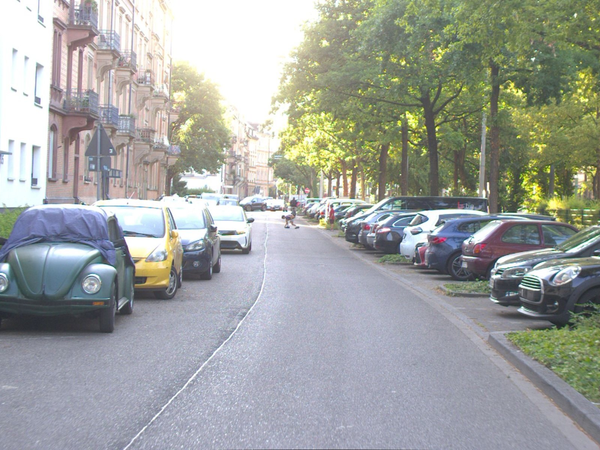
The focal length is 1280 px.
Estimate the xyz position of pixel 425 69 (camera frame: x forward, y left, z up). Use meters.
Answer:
(39.98, -3.91, 4.82)

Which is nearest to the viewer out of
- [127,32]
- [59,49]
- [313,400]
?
[313,400]

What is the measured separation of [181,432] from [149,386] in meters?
2.34

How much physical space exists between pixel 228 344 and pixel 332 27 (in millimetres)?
34631

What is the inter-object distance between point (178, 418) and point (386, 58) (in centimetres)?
3629

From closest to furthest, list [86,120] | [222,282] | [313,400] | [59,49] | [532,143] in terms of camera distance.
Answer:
[313,400] → [222,282] → [59,49] → [86,120] → [532,143]

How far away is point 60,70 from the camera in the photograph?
160 feet

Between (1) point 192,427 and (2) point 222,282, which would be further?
(2) point 222,282

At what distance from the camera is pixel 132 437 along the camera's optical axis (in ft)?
27.8

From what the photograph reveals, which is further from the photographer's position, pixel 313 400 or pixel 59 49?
pixel 59 49

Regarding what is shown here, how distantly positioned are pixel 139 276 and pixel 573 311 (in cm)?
568

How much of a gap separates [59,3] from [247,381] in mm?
39054

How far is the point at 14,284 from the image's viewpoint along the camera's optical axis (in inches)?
574

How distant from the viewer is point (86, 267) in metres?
14.8

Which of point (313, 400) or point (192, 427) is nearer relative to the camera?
point (192, 427)

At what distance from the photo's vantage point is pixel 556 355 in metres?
12.2

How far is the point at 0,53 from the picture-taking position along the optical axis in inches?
1507

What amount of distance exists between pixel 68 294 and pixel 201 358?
237 cm

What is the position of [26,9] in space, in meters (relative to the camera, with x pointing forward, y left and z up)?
(41.93, 8.92, 6.98)

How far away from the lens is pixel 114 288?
582 inches

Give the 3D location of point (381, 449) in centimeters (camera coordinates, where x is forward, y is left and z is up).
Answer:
(829, -52, -144)

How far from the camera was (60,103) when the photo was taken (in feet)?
161

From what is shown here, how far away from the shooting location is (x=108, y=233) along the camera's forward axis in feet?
51.9
